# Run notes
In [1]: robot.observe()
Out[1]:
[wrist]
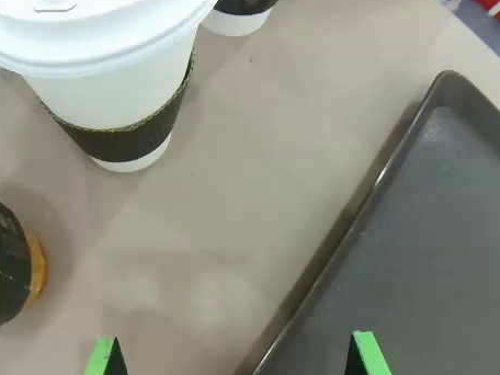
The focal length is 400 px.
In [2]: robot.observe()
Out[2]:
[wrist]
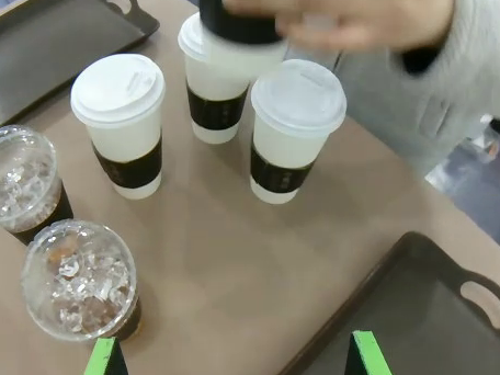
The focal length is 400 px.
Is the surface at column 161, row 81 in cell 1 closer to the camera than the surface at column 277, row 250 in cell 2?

yes

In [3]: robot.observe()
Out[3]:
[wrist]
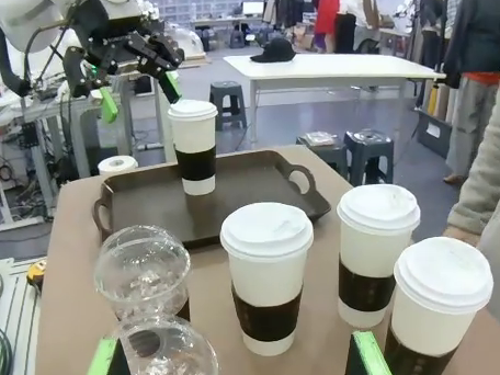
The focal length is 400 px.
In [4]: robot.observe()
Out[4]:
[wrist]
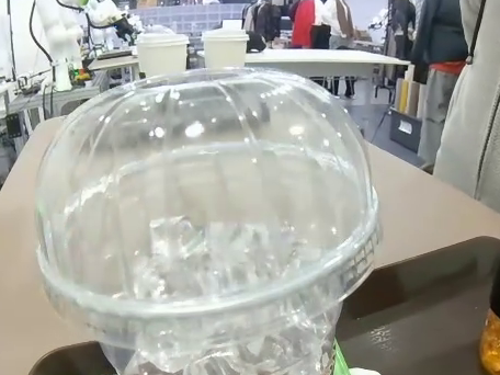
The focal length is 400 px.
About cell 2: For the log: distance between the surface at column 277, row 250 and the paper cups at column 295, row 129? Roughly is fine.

approx. 164 millimetres

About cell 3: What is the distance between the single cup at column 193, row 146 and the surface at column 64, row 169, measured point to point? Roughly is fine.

approx. 2152 millimetres

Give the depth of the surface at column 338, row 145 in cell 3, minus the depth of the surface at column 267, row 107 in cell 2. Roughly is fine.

1931 millimetres

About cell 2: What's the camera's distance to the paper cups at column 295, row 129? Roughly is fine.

approx. 342 millimetres

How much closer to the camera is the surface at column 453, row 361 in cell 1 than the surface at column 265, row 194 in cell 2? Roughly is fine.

212 millimetres

